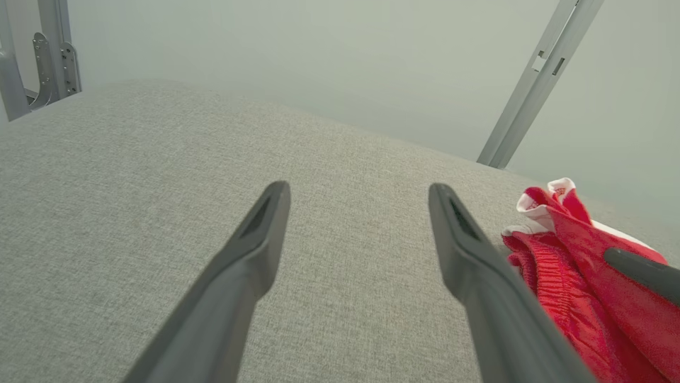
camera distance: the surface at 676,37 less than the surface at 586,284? nope
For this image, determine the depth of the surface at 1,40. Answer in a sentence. The distance between the lens and the surface at 1,40 is 63 cm.
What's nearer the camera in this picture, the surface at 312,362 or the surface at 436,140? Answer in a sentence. Of the surface at 312,362 and the surface at 436,140, nearest the camera position is the surface at 312,362.
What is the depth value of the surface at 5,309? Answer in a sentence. In this image, the depth of the surface at 5,309 is roughly 18 cm.
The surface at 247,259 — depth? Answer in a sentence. In this image, the depth of the surface at 247,259 is roughly 8 cm.
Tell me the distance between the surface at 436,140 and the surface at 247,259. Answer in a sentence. distance from the surface at 436,140 to the surface at 247,259 is roughly 74 cm
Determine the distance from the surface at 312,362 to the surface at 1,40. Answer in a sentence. In the real scene, the surface at 312,362 and the surface at 1,40 are separated by 86 cm, point to point.
